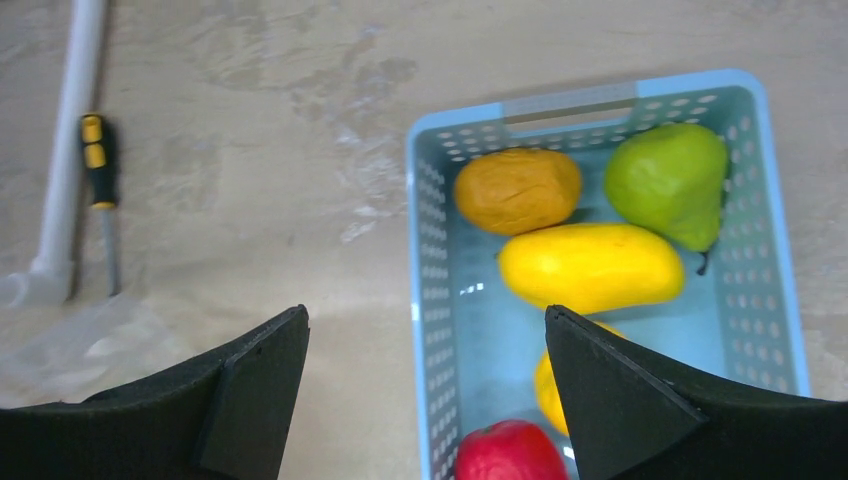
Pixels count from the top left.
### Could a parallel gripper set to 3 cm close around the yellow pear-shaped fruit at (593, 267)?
no

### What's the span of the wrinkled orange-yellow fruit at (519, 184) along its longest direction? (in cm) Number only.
8.8

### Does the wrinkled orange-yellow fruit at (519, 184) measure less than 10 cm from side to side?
yes

